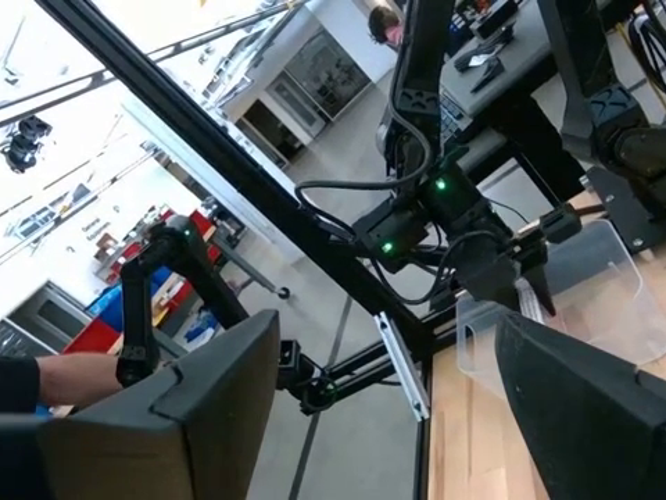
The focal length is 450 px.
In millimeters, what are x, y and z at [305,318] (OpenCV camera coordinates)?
(-208, 534, 3515)

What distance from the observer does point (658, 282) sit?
1.509 feet

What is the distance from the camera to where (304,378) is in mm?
777

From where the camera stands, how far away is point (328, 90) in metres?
5.210

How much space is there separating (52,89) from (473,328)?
3576mm

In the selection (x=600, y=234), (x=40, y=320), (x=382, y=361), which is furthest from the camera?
(x=40, y=320)

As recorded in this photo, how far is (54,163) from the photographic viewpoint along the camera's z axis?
13.294ft

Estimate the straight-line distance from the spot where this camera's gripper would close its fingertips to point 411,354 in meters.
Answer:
0.580

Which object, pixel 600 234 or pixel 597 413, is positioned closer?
pixel 597 413

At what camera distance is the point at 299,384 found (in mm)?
776

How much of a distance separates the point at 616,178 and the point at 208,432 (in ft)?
2.240

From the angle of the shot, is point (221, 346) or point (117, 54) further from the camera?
point (117, 54)

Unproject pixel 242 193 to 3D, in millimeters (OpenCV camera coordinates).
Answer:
(-114, -71, 573)

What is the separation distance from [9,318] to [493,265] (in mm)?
4508

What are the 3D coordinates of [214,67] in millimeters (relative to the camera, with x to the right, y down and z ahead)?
(-1235, -1902, 4735)

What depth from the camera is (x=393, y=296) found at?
0.641 m

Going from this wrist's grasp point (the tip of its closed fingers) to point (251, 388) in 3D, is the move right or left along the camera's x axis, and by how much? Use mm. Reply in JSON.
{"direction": "left", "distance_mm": 29}

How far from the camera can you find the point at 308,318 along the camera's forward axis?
3.493 m

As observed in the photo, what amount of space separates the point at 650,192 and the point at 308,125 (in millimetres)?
5018

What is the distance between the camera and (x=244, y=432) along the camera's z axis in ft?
0.267

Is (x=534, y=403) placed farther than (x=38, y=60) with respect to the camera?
No

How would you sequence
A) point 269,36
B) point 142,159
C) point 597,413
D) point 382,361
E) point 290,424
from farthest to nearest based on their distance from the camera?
point 269,36 → point 142,159 → point 290,424 → point 382,361 → point 597,413

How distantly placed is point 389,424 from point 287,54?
4332mm

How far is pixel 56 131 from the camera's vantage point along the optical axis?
3960 mm

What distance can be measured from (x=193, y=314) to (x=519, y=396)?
393.4cm

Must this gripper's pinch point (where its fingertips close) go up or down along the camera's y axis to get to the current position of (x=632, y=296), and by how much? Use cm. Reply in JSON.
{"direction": "down", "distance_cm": 3.1}

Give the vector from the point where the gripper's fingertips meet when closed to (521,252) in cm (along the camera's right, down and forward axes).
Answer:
(18.6, -1.7, 36.4)
